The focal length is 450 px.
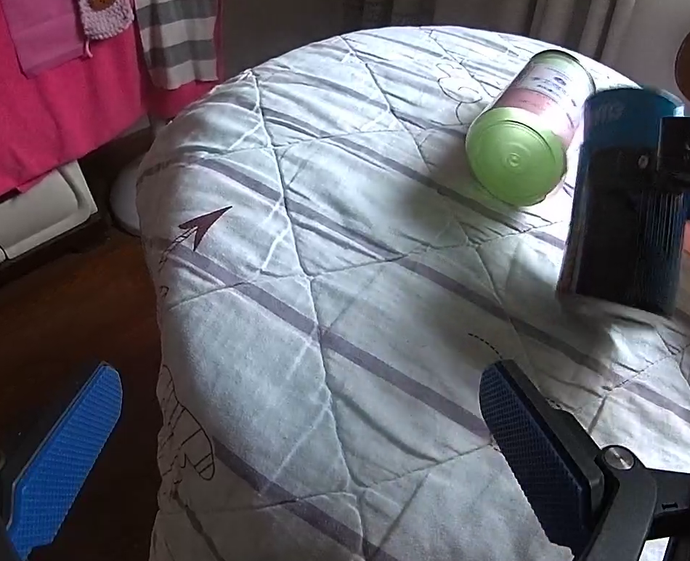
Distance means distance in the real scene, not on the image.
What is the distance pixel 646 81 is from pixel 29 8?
1263 mm

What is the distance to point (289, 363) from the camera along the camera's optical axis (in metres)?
0.191

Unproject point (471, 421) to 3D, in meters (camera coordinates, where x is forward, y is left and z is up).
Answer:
(0.181, -0.055, -0.061)

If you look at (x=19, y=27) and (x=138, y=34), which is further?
(x=138, y=34)

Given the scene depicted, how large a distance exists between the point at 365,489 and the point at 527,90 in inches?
9.53

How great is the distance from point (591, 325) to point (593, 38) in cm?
80.1

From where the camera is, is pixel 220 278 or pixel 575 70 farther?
pixel 575 70

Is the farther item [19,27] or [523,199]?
[19,27]

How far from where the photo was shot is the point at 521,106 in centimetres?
23.5

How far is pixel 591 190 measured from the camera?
0.179 metres

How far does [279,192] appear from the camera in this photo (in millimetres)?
254

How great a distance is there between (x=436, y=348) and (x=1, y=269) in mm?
1161

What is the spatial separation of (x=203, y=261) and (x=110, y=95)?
0.821 m

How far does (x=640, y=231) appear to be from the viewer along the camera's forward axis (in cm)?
16.1

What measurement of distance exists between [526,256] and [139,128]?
3.770ft

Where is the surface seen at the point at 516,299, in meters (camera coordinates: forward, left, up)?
(0.222, -0.090, -0.011)

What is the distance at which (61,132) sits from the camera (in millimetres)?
781

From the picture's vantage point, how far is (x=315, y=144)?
0.927ft

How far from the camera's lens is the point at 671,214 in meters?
0.153

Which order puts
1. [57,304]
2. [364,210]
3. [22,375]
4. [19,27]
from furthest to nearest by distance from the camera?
[57,304] > [22,375] > [19,27] > [364,210]

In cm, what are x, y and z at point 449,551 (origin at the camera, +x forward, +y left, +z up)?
(14.7, -4.3, -10.5)

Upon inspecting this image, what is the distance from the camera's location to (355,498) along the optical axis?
6.28 inches

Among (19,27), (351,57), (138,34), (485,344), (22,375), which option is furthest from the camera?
(22,375)
